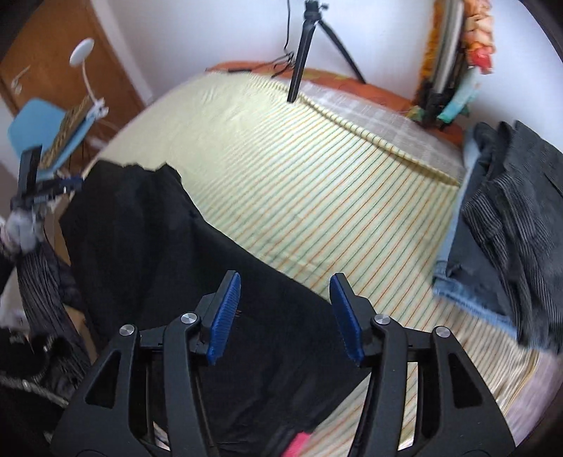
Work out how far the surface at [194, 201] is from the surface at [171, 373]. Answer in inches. Roughly 8.1 inches.
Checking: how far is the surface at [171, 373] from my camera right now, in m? Roughly 0.047 metres.
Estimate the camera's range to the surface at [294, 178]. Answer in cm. Roughly 22.2 centimetres.
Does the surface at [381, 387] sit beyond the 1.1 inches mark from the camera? Yes.
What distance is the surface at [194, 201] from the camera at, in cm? Roughly 22.9 centimetres.
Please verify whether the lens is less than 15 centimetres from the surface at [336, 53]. No.
